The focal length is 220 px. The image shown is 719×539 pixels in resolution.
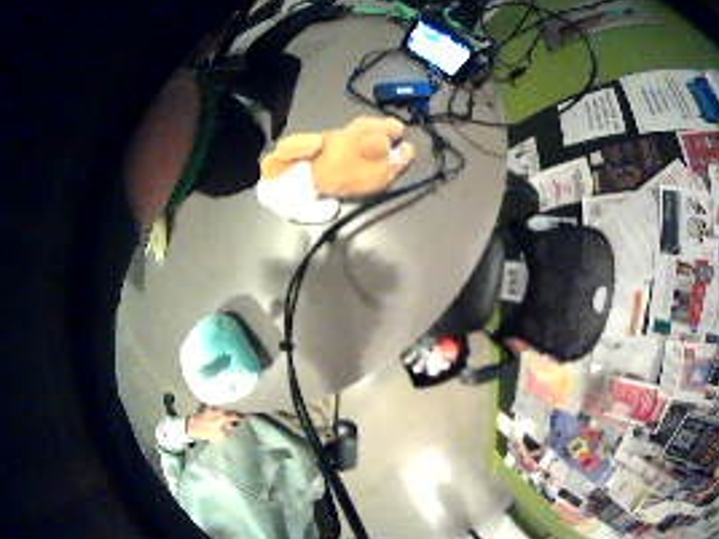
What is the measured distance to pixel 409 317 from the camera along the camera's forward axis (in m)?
0.331

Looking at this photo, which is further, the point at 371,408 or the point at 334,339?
the point at 371,408

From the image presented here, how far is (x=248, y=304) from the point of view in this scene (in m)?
0.314

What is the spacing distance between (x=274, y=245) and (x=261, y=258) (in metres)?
0.028

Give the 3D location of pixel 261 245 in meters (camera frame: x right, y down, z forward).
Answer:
(-0.146, -0.036, 0.310)

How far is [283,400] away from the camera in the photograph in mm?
315

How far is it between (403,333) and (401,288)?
72 millimetres

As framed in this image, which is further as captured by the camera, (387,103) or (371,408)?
(371,408)

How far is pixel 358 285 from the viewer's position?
324mm

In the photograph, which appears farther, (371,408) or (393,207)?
(371,408)

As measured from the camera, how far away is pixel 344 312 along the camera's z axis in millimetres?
322

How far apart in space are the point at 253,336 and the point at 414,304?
0.851 feet

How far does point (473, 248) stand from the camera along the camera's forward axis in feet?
1.112

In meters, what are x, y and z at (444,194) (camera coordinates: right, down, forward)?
(0.131, -0.127, 0.333)

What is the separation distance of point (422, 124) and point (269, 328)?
40.1cm

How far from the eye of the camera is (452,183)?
0.332 m

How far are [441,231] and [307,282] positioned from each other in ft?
0.723

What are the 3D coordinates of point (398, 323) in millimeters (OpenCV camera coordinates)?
(58, 83, 330)

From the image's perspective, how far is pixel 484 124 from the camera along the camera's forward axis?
1.093 feet

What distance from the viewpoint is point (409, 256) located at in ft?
1.082

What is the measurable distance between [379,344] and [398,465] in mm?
1450
